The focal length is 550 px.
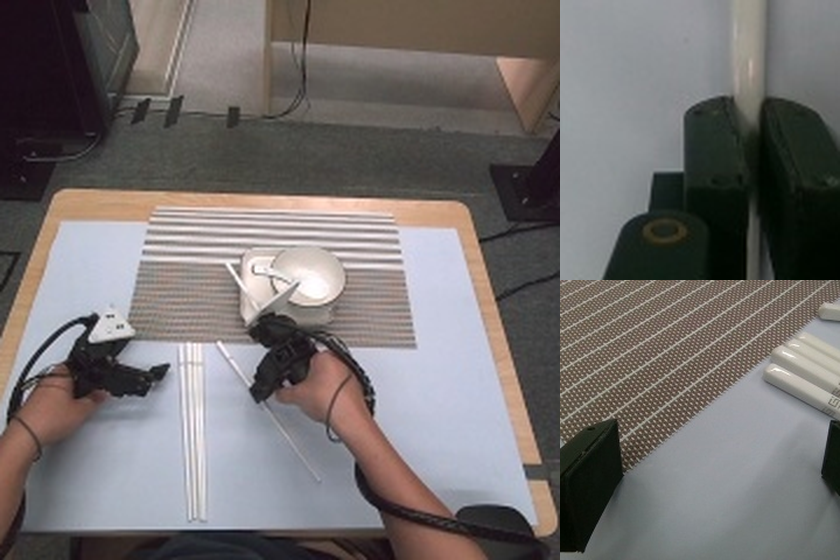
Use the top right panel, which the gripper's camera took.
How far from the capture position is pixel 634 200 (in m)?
0.124

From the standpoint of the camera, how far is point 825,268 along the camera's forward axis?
0.243ft

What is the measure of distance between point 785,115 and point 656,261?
0.142 feet

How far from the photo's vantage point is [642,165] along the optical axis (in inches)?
4.79

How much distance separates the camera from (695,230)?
69mm

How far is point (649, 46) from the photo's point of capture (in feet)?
0.376

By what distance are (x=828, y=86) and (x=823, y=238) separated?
3.8cm

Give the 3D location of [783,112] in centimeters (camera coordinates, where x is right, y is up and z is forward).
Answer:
(1.5, 0.5, 9.9)

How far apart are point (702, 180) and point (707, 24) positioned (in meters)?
0.045

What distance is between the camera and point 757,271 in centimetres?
9.7

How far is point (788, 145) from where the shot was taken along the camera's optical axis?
0.257 feet

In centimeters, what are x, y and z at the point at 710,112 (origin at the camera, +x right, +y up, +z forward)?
(0.2, 0.5, 9.0)

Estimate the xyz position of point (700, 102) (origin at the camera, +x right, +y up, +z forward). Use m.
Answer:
(0.000, 0.008, 0.113)

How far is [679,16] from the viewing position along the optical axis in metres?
0.110

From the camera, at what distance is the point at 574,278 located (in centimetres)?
13.7
